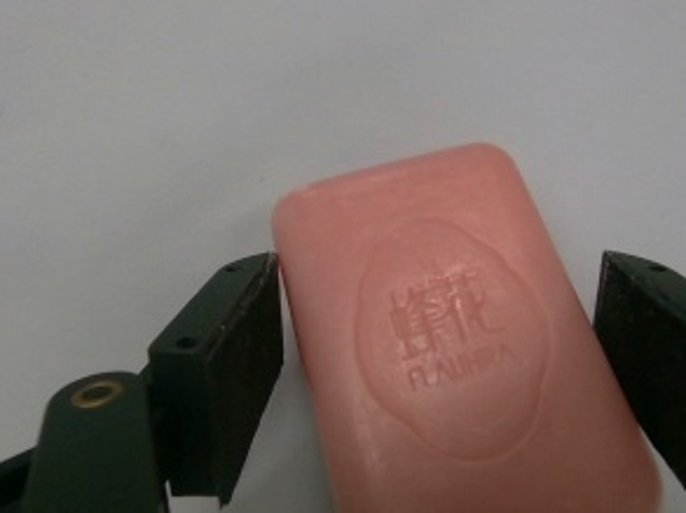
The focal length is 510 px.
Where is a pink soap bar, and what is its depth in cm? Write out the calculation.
Location: (478, 429)
Opposite edges: (312, 393), (590, 330)
Apparent size = √((590 - 312)² + (393 - 330)²) = 285 px
True size ≈ 5.0 cm
Depth = focal length × true size / apparent size = 510 × 5.0 / 285 = 8.9 cm
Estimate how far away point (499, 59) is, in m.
0.15
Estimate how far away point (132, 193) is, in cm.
13.3
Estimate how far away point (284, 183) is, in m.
0.13
